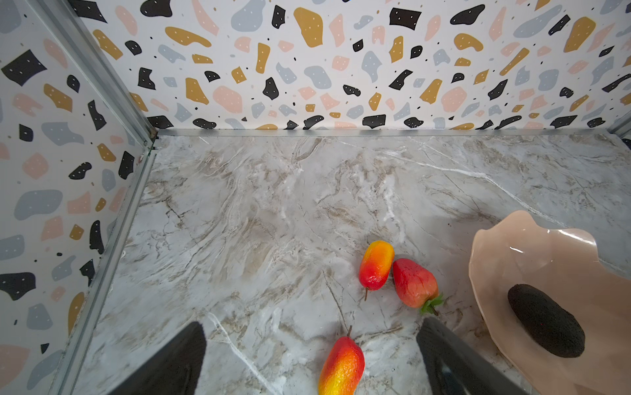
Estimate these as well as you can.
Operator: Teleop check — nudging the hand 2.9 inches forward, would it still be short of the strawberry at pixel (415, 281)? Answer yes or no.
Robot: yes
Operator: Measure how far the avocado at pixel (550, 325) is from the gripper's fingertips. Give it in inches.
Robot: approximately 15.4 inches
Operator: Operator check: the strawberry at pixel (415, 281) left or right of TCP?
Robot: right
